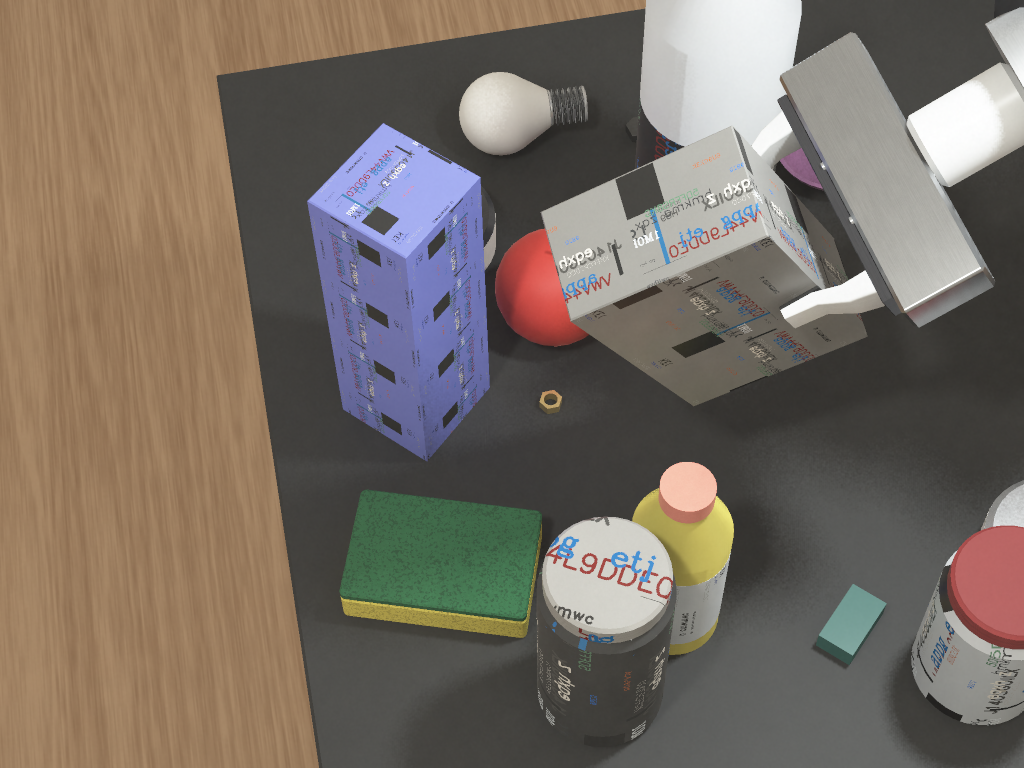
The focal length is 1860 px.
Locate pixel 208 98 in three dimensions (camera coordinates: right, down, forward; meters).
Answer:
(-0.377, -0.355, 2.308)

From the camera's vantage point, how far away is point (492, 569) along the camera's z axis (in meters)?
1.089

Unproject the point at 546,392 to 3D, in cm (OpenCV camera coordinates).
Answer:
(2.2, 0.5, 118.0)

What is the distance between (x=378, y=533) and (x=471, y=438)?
0.103 m

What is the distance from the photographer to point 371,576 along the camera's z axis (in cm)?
108.7

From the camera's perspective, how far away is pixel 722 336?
3.137 ft

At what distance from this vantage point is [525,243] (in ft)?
3.845

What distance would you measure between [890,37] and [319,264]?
51.9 cm

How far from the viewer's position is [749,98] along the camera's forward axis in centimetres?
105.7

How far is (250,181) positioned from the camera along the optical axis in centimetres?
128.4

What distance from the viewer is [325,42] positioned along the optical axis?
235.5cm

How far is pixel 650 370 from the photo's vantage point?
0.975 m

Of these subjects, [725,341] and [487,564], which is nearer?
[725,341]

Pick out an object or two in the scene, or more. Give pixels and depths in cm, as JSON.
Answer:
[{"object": "block", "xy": [851, 624], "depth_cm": 108.3}, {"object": "box", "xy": [404, 288], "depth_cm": 100.7}]

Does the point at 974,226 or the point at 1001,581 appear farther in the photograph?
the point at 974,226

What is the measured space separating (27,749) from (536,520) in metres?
0.941

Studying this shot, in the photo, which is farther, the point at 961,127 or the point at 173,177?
the point at 173,177

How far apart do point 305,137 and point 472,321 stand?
0.882ft
